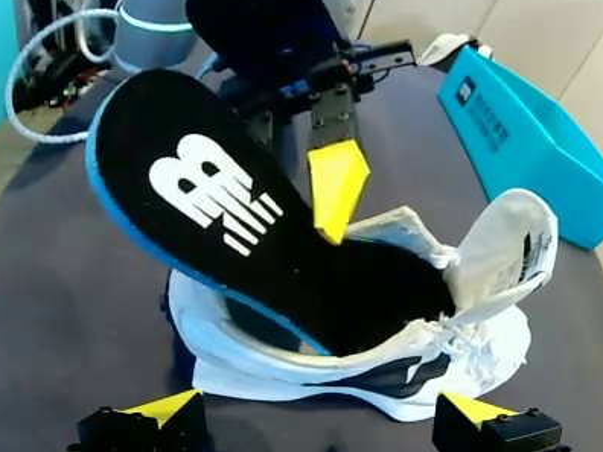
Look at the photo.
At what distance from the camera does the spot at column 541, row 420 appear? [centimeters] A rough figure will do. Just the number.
6

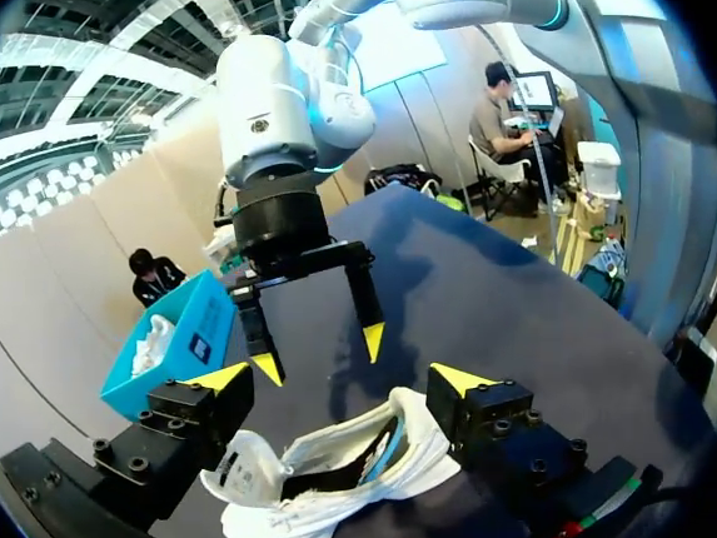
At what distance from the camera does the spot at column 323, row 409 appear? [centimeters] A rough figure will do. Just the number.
33

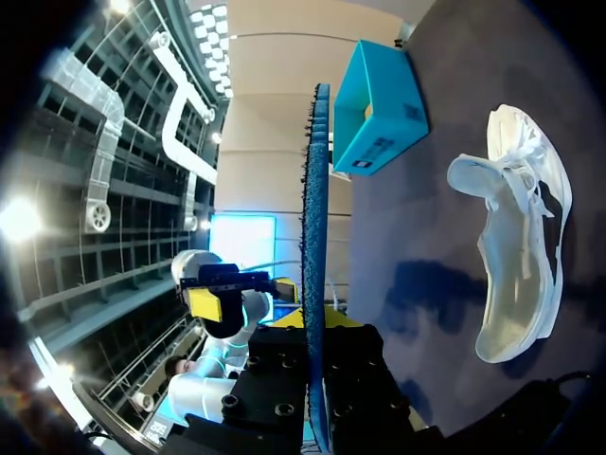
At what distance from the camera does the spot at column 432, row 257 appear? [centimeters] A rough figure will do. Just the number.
36

